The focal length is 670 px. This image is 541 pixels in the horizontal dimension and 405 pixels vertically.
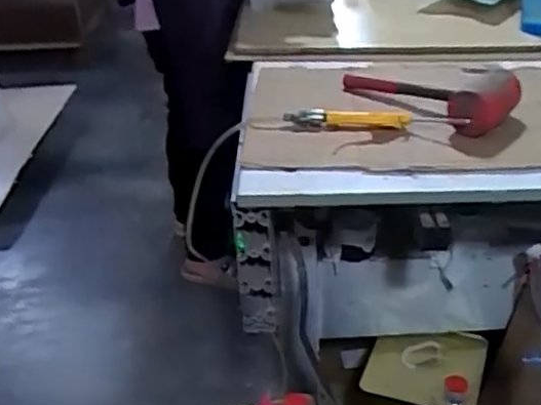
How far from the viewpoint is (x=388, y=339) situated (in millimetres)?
1492

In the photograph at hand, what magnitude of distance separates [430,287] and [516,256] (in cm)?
20.2

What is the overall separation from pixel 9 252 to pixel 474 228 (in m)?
1.91

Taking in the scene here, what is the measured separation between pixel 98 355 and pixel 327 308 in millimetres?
864

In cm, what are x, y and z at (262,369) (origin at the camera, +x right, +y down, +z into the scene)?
(-2.2, 47.1, 190.3)

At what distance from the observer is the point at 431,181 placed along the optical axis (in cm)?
92.2

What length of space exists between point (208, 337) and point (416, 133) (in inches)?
42.09

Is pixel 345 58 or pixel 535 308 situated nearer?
pixel 535 308

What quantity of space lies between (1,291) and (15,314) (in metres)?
0.22

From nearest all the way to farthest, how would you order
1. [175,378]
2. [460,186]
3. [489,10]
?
1. [460,186]
2. [489,10]
3. [175,378]

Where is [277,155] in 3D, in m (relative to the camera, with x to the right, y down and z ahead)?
(0.013, -0.079, 1.141)

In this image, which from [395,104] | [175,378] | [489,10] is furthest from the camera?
[175,378]

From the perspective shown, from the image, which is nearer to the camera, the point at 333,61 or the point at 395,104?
the point at 395,104

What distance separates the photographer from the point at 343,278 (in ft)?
4.58

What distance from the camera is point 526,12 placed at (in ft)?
5.40

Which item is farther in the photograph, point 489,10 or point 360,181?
point 489,10

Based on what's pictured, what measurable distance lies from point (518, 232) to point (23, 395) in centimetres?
141.8

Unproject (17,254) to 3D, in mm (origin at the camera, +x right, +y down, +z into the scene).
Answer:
(-954, 201, 2699)

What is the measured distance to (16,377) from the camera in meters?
2.05

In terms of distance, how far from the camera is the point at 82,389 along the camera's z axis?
1891mm

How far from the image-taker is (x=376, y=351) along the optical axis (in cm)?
145.0

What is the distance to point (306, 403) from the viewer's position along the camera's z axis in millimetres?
1329

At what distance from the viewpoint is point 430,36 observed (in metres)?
1.52
